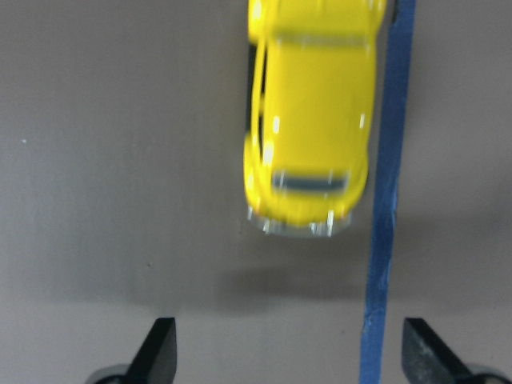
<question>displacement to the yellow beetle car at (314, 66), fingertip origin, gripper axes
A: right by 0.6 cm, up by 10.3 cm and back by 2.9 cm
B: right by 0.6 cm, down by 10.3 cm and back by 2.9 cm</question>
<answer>A</answer>
